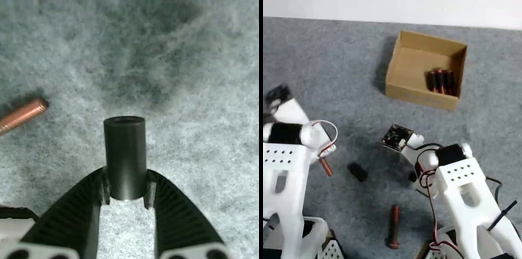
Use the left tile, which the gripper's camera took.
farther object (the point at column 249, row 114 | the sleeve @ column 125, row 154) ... The point at column 249, row 114.
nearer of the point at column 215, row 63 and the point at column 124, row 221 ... The point at column 215, row 63.
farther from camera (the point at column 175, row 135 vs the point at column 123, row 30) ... The point at column 175, row 135.
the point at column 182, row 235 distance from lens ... 8.4 cm.
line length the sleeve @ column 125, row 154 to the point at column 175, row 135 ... 5.5 cm.
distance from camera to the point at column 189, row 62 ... 13.8 cm.
